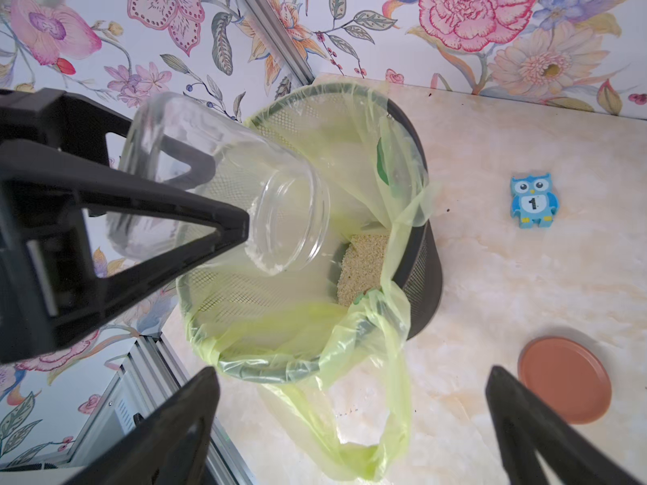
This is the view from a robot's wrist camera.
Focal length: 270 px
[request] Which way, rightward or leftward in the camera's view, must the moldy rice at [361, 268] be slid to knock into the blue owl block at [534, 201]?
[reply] rightward
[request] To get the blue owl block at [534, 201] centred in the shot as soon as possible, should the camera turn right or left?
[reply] right
